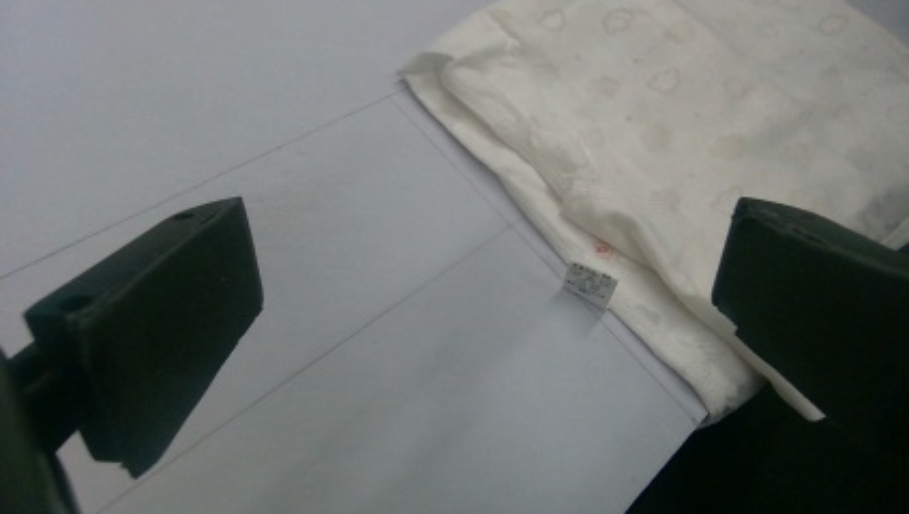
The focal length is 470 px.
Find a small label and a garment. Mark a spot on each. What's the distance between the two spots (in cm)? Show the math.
Small label: pixel (588, 285), depth ≈ 18.4 cm
Garment: pixel (667, 110), depth ≈ 24.2 cm
Gap across the image ≈ 10.6 cm
Depth gap = 24.2 - 18.4 = 5.8 cm
Total distance = √(gap across the image² + depth gap²) = √(10.6² + 5.8²) = 12.1 cm
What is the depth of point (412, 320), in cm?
18.0
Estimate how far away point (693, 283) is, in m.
0.19
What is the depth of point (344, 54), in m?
0.24
